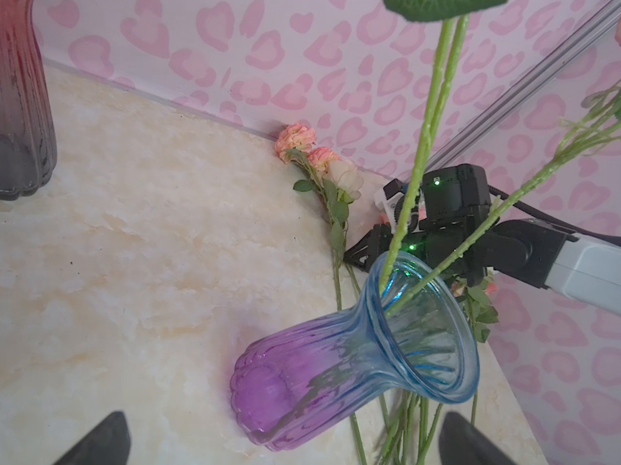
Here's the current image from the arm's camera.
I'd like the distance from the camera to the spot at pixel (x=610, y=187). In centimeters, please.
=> 67.2 cm
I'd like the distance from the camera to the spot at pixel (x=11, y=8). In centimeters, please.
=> 20.1 cm
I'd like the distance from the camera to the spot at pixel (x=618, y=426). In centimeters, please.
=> 62.1 cm
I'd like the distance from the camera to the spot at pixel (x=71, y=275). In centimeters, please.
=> 30.2 cm
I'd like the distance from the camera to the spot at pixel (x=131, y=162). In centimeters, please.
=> 41.4 cm
